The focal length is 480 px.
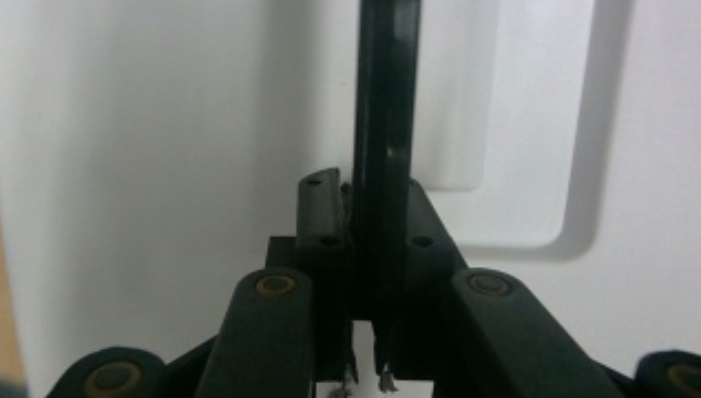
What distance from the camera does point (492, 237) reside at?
187 mm

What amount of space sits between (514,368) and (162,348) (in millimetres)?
172

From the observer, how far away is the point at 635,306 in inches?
7.57

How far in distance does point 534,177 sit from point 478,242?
1.22 inches

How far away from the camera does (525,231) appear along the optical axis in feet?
0.61

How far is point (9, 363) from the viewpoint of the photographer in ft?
1.14

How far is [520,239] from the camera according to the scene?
18.8 centimetres

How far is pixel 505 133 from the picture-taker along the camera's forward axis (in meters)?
0.18

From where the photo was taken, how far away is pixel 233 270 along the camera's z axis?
0.19m

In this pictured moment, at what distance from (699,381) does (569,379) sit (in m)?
0.02

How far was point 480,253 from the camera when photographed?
0.19 metres

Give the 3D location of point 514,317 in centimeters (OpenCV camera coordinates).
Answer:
(2.3, 1.7, 7.0)

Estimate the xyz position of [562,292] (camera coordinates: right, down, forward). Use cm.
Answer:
(8.1, 3.6, 19.1)

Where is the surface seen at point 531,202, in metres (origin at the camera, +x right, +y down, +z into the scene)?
(0.067, 0.001, 0.184)

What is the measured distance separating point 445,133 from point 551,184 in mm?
44

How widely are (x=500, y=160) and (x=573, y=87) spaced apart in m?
0.04

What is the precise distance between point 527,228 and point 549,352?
5.15 inches

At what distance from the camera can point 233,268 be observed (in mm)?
187
